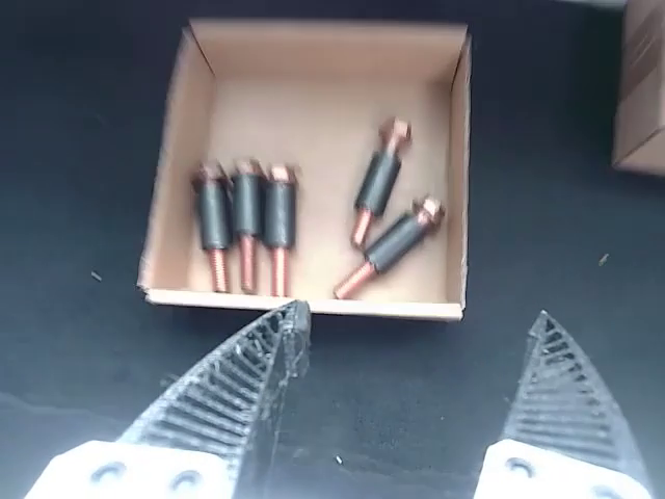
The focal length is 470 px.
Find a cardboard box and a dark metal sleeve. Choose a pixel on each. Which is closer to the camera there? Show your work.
Cardboard box: pixel (298, 93), depth ≈ 30.0 cm
Dark metal sleeve: pixel (384, 166), depth ≈ 26.6 cm
Comparison: 26.6 < 30.0
Closer to the camera: dark metal sleeve
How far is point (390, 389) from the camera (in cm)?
26.2
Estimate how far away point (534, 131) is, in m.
0.285
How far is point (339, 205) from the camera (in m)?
0.282
